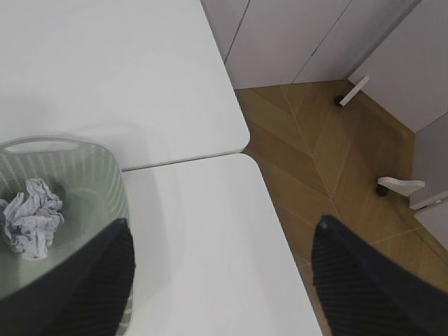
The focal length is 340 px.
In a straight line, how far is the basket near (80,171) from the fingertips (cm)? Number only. 33.4
